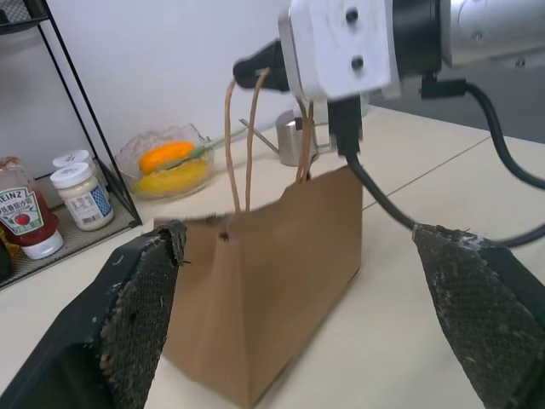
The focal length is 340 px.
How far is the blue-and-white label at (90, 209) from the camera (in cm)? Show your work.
Actual size ≈ 4.6 cm
Edges: (83, 194), (96, 221)
Apparent size = √((96 − 83)² + (221 − 194)²) = 30 px
Distance from the camera = focal length × actual size ÷ apparent size = 340 × 4.6 ÷ 30 = 52.1 cm
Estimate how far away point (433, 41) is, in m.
0.175
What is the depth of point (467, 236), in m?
0.081
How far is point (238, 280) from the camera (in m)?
0.195
